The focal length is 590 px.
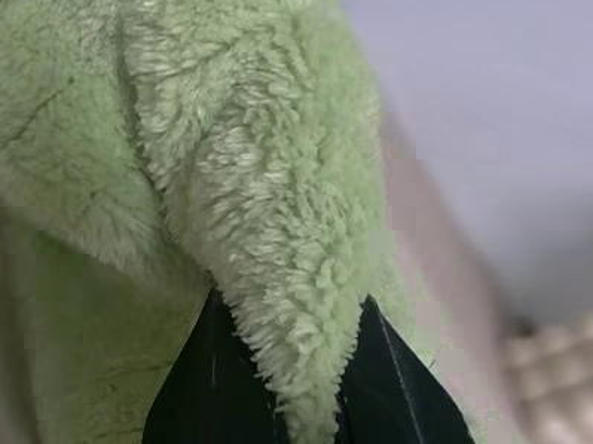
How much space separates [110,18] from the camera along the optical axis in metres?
0.08

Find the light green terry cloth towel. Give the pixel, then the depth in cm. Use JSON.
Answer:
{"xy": [180, 171], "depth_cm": 7.9}

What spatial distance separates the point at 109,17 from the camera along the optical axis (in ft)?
0.27

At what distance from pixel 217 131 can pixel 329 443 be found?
40 mm

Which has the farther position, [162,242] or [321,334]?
[162,242]

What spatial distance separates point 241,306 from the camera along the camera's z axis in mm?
67

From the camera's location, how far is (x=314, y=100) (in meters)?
0.08

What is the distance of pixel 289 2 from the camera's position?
8.2 cm

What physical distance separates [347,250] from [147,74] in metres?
0.04

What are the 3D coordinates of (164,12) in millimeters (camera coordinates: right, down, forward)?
(-18, -29, 79)

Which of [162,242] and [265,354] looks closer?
[265,354]

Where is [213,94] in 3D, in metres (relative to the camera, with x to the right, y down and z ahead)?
(-0.011, -0.017, 0.078)

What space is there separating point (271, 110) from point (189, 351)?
0.03 m

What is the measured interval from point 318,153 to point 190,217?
18 millimetres

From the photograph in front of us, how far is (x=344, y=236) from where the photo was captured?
0.228 feet

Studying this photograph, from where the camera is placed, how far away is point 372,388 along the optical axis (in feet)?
0.21

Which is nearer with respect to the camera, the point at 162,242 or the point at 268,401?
the point at 268,401

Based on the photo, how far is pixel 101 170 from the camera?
8.5cm
